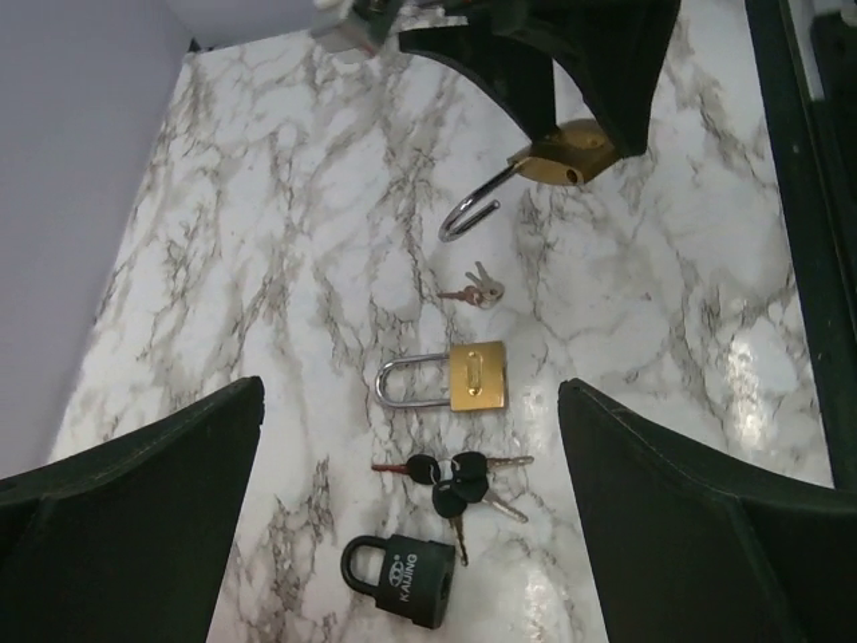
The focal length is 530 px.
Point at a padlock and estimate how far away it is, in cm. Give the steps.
Position in the image: (415, 582)
Edge pixels: (386, 610), (405, 538)
Size in the image = √((405 - 386)² + (610 - 538)²) = 74 px
Actual size ≈ 5.1 cm
Distance = focal length · actual size / size in the image = 530 · 5.1 / 74 = 36.5 cm
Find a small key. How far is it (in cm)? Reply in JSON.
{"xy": [421, 468], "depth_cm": 41.6}
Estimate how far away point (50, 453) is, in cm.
55.4
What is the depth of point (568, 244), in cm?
46.6
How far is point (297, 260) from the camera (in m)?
0.551
